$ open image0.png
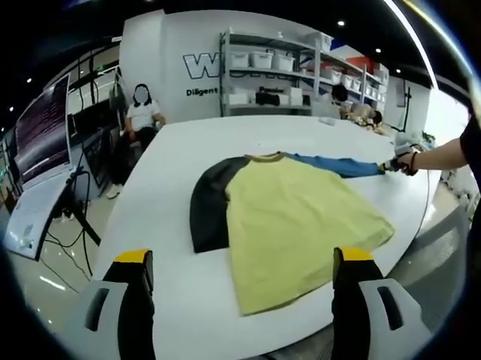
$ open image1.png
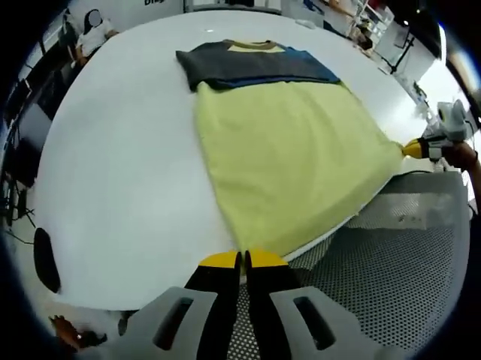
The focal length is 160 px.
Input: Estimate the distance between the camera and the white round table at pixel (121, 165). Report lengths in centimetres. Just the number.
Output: 14.3
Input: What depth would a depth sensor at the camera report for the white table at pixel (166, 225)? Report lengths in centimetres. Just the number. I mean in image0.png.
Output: 27.9
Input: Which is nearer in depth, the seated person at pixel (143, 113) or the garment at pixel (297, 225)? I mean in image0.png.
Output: garment
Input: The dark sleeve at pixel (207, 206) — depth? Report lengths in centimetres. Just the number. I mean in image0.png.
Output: 30.2
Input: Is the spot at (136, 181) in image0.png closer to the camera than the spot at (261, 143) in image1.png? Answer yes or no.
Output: no
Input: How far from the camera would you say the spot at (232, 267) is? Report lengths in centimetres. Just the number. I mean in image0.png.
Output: 21.4
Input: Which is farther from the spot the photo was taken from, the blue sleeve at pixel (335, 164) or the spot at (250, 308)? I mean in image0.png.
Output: blue sleeve at pixel (335, 164)
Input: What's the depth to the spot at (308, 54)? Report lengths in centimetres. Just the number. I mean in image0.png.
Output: 227.1
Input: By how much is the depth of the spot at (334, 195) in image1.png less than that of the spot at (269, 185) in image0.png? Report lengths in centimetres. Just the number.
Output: 22.3
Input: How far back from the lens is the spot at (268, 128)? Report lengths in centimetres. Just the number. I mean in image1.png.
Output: 18.1
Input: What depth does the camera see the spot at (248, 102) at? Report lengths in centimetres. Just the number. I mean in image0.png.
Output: 205.8
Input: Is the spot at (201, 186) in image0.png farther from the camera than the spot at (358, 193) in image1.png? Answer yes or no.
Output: yes
